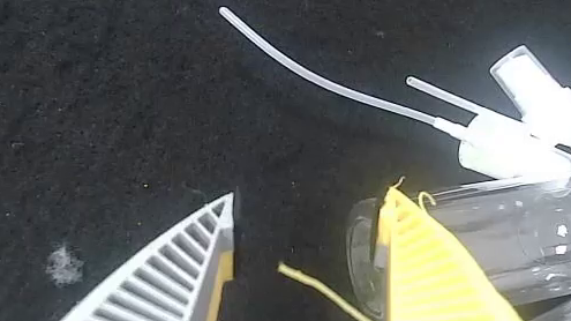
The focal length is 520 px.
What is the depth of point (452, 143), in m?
0.21
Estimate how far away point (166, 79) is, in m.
0.20
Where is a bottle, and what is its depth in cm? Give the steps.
Position in the image: (549, 239)
Endpoints: (540, 182), (559, 295)
Size in pixels = √((559 - 540)² + (295 - 182)²) = 115 px
Real size ≈ 3.9 cm
Distance from the camera = focal length × real size / size in pixels = 520 × 3.9 / 115 = 17.6 cm
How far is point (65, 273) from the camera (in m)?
0.17
